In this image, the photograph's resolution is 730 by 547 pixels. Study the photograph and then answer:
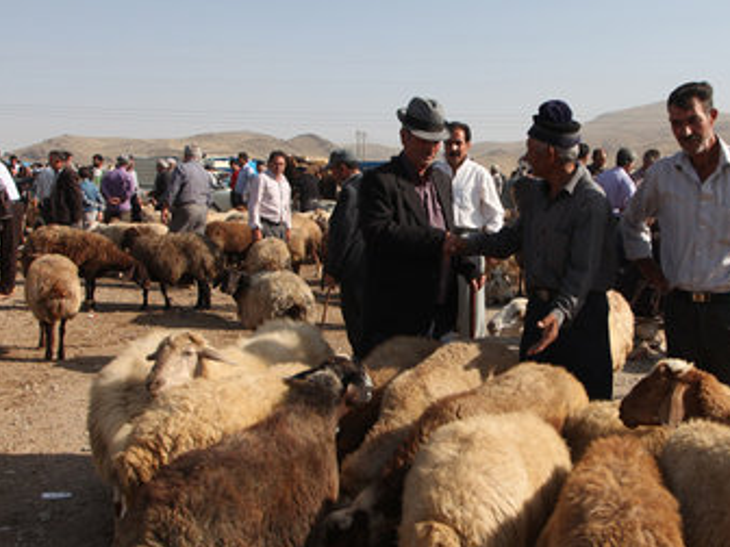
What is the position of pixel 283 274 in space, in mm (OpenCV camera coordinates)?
(-946, 14, 9244)

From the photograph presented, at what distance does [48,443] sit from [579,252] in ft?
15.8

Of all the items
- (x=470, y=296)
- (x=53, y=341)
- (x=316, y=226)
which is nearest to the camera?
(x=470, y=296)

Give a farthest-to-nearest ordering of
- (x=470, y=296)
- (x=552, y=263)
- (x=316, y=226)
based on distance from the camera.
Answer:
(x=316, y=226), (x=470, y=296), (x=552, y=263)

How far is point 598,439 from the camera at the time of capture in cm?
368

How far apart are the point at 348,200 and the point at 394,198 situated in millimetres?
566

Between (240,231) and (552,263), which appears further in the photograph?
(240,231)

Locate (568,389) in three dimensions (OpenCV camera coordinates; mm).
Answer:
(1189, 681, 4228)

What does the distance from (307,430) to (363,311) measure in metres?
1.89

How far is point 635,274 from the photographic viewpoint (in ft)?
31.1

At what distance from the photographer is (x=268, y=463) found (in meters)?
3.43

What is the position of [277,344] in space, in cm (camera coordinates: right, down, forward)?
(-62, 52, 559)

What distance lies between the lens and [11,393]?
8144 mm

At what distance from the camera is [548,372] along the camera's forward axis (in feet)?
14.2

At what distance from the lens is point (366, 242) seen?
5.22m

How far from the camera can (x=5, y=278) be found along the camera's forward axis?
13733 millimetres

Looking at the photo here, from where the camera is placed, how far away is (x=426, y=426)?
382 centimetres

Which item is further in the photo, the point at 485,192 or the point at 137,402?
the point at 485,192

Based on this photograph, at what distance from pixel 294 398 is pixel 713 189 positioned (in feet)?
8.65

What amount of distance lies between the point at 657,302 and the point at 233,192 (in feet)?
40.7

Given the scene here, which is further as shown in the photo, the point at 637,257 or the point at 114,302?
the point at 114,302

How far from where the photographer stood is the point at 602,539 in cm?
260

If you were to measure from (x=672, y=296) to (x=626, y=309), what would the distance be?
2473mm
